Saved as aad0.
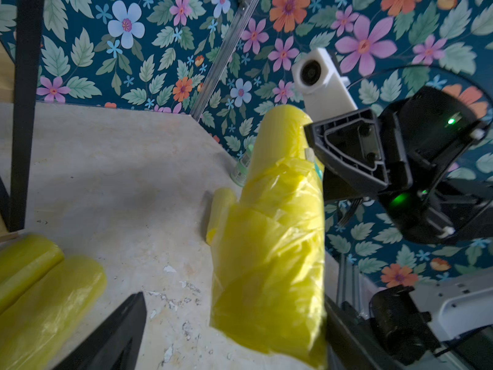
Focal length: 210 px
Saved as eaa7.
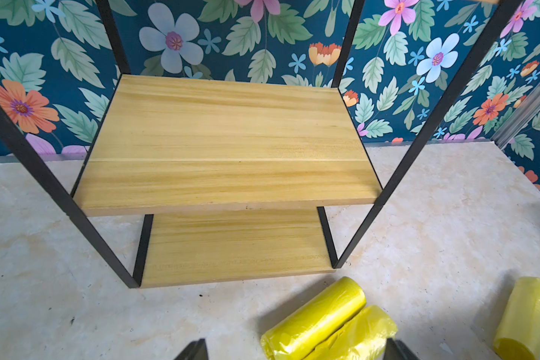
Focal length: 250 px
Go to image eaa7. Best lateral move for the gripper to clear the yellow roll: left.
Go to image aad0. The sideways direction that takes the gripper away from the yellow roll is right.
